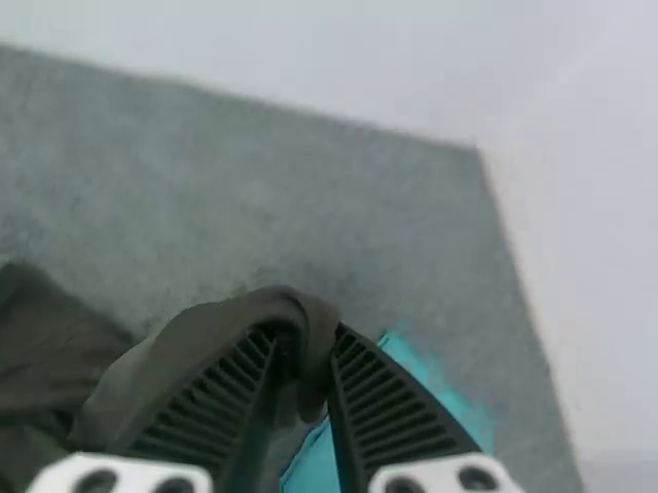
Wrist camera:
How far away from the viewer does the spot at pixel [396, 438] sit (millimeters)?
approx. 86 mm
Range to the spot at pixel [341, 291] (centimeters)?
approx. 45.5 cm
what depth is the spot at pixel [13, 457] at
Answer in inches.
approx. 10.4 in
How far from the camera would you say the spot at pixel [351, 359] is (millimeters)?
approx. 114 mm
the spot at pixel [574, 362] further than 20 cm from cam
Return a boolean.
true
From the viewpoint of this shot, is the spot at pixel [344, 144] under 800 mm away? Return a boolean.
true
